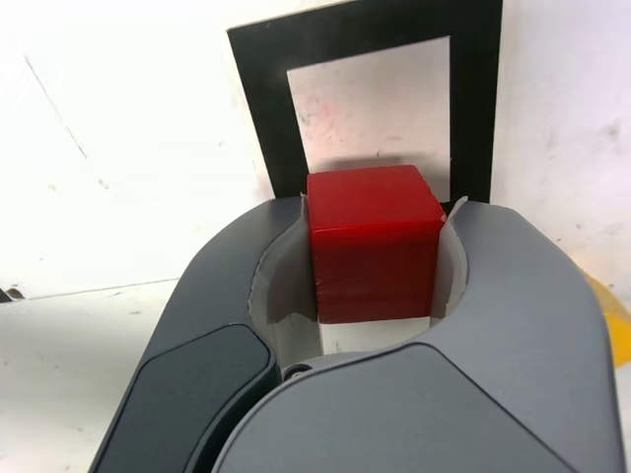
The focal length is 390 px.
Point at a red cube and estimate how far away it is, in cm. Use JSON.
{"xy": [386, 255], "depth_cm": 11.4}
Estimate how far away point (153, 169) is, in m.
0.17
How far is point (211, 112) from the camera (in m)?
0.16
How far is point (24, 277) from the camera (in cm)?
21.1
